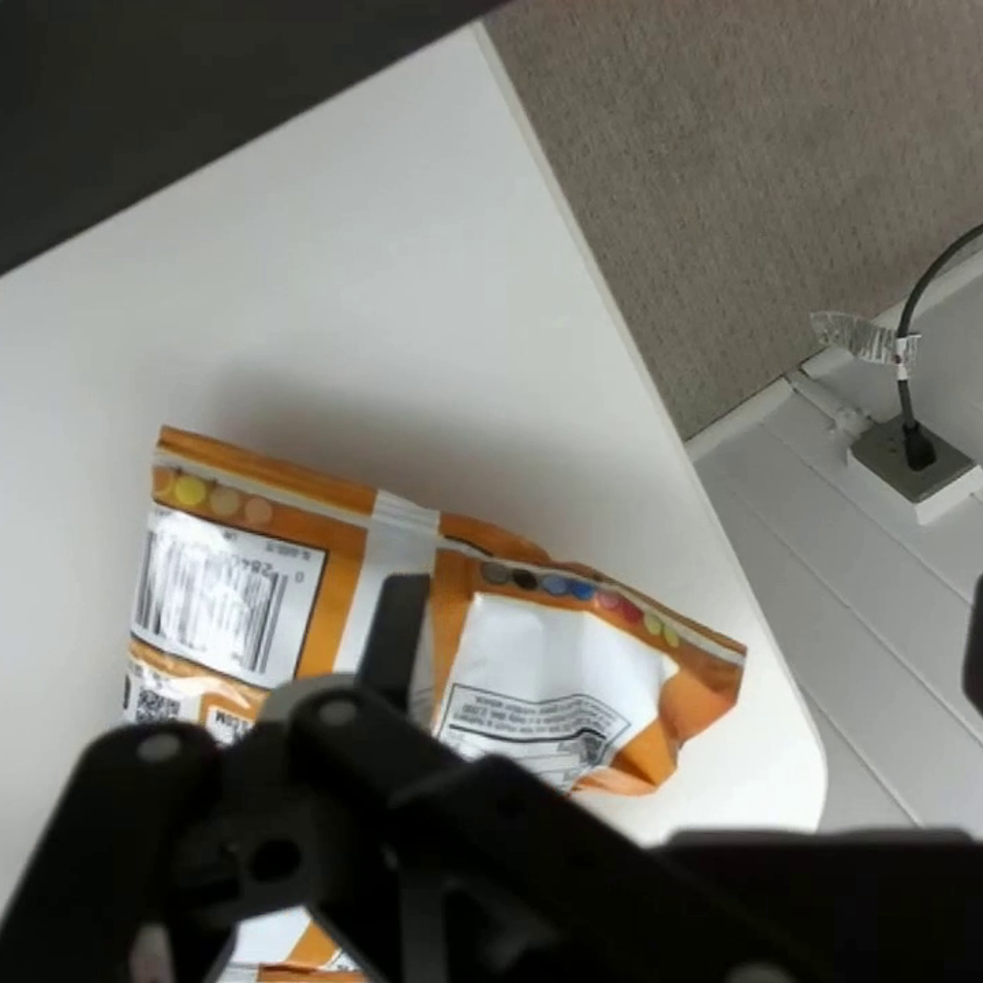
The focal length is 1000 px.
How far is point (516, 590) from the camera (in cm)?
20.2
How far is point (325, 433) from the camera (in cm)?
20.8
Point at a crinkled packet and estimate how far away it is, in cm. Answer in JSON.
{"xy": [570, 677], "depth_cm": 20.9}
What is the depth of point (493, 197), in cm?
19.1
